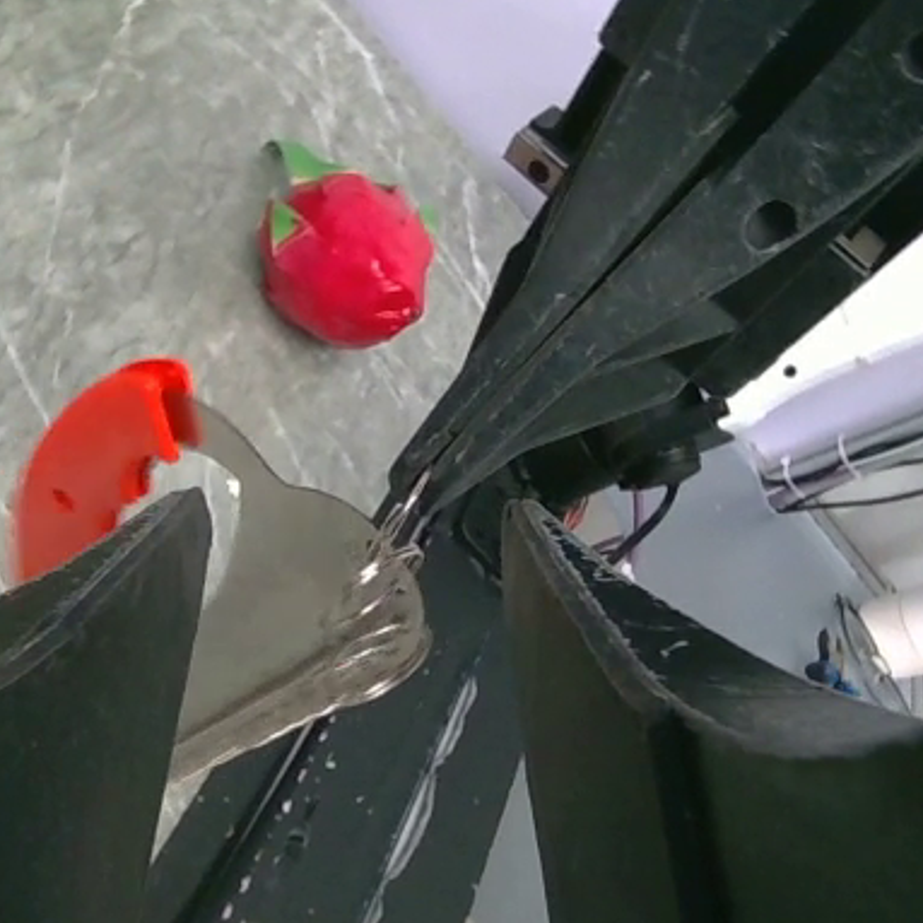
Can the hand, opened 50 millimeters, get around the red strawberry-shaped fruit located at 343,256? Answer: no
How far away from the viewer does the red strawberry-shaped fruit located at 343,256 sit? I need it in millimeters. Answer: 493
